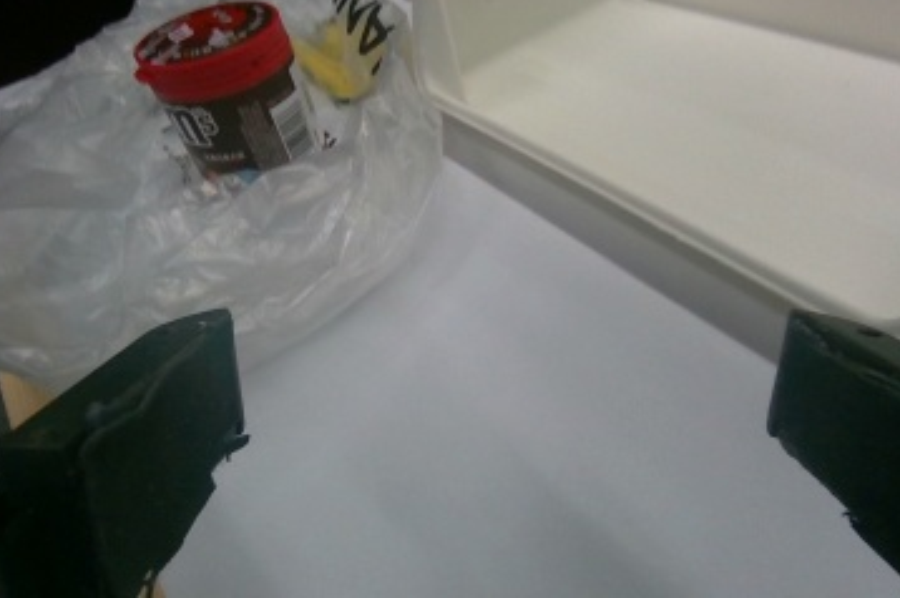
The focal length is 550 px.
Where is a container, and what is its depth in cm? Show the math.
Position in the image: (214, 59)
Opposite edges: (165, 106), (289, 75)
Size in pixels = sqrt((289 - 165)^2 + (106 - 75)^2) = 128 px
Real size ≈ 5.3 cm
Depth = focal length * real size / size in pixels = 550 * 5.3 / 128 = 22.8 cm
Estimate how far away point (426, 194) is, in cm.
21.1
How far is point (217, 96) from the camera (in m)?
0.225
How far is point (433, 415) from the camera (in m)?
0.180
